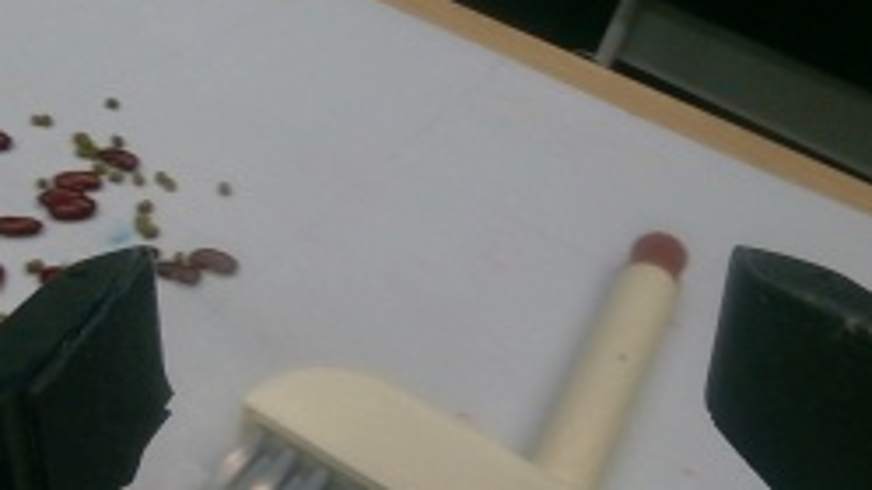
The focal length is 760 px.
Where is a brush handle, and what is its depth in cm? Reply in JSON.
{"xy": [593, 411], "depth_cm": 24.4}
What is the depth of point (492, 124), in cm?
38.2
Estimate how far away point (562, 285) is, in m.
0.297
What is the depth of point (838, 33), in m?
1.435
